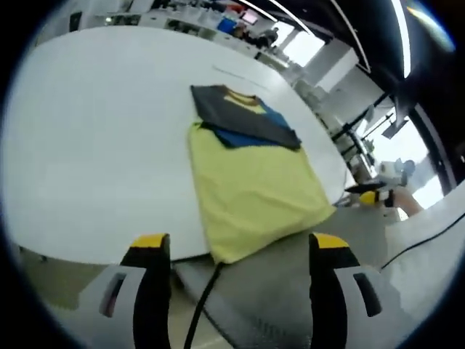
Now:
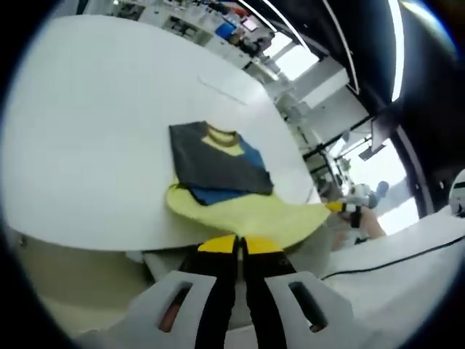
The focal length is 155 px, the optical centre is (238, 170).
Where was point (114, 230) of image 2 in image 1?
[127, 235]
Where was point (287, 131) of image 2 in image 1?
[309, 112]
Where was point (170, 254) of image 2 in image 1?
[205, 261]
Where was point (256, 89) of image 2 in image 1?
[270, 73]
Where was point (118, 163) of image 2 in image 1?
[130, 151]
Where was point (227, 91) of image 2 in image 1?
[244, 76]
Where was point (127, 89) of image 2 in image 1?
[136, 79]
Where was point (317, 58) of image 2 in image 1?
[323, 41]
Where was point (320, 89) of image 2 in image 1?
[332, 71]
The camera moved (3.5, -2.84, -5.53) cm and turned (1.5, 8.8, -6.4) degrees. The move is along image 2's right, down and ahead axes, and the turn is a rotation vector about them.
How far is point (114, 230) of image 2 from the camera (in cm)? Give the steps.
In image 1: (127, 235)
Lens distortion: too large to triangulate
Depth by eye: about 16.2 cm
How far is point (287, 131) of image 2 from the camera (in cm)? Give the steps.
In image 1: (309, 112)
Lens distortion: too large to triangulate
Depth by eye: about 100.6 cm
